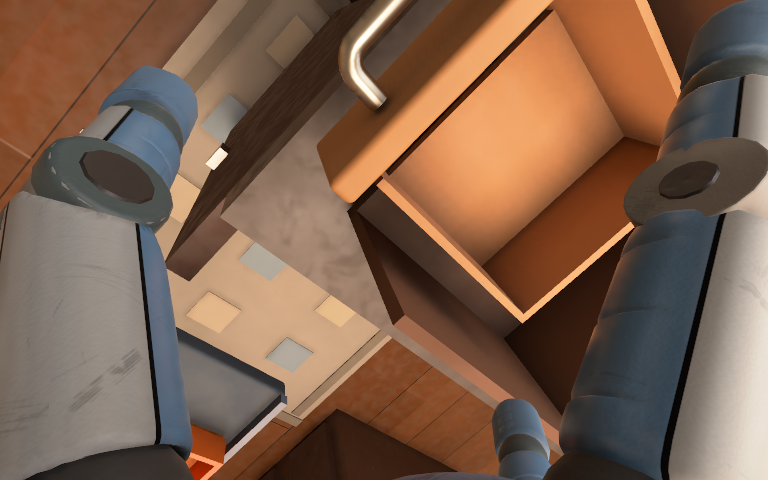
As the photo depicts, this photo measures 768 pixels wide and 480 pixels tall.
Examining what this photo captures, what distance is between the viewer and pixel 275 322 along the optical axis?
4.708ft

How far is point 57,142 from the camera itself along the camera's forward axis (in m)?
0.067

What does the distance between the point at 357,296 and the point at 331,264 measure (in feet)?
0.139

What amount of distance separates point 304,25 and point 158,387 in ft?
3.808

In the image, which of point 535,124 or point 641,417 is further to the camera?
point 535,124

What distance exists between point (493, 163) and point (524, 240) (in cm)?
6.6

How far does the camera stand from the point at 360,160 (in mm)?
186

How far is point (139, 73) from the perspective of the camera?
4.32 inches

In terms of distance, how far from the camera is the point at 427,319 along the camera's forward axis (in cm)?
22.2

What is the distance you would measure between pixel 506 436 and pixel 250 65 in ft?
3.686

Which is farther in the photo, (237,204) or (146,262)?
(237,204)

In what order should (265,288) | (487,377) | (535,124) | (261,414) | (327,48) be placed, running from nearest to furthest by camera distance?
(487,377) → (535,124) → (261,414) → (327,48) → (265,288)

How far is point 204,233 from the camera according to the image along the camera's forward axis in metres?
0.437

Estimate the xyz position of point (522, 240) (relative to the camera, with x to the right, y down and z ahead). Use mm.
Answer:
(107, 0, 307)

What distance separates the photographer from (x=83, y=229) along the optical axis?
0.060m

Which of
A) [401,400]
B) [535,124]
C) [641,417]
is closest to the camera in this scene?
[641,417]

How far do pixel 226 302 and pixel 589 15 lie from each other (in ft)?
4.389

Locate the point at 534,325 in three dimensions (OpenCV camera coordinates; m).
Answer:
(0.150, 0.085, 0.397)

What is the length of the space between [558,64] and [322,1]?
0.955 metres

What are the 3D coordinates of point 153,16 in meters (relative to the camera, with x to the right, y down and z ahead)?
(-0.568, -0.551, 0.983)

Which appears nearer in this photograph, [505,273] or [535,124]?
[535,124]

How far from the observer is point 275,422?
5.518ft

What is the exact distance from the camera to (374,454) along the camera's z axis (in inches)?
66.48
